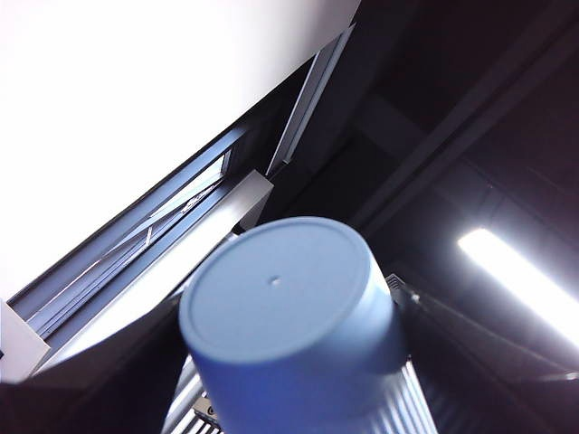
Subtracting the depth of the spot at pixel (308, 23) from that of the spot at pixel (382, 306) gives -126.1cm.
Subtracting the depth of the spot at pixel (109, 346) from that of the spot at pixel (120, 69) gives 77.7cm.
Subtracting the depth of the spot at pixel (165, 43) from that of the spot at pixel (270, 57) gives 39.3cm.
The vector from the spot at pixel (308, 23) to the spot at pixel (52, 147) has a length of 89.1cm.
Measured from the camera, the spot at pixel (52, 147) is 88.4cm away.
